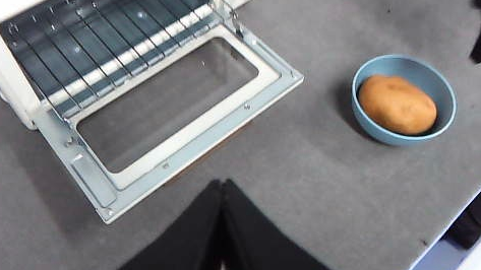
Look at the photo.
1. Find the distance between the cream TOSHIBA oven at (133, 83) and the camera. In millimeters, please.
Looks like 588 mm.
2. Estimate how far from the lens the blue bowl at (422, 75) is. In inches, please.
Around 22.9 in.
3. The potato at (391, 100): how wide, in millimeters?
Around 64 mm across.
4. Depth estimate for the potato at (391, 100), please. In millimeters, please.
Looks like 547 mm.
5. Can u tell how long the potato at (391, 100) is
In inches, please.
Somewhere around 3.6 in.
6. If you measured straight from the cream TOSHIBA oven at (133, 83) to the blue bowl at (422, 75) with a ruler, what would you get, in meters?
roughly 0.364 m
